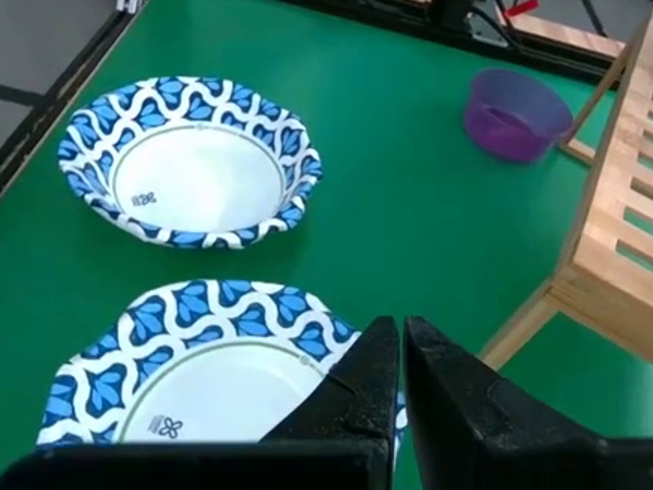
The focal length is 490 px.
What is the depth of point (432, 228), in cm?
43.1
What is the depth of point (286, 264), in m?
0.370
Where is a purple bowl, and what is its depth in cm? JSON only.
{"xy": [503, 90], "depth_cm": 56.2}
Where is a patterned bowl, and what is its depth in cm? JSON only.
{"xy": [190, 164], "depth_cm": 40.0}
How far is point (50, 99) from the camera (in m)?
0.420
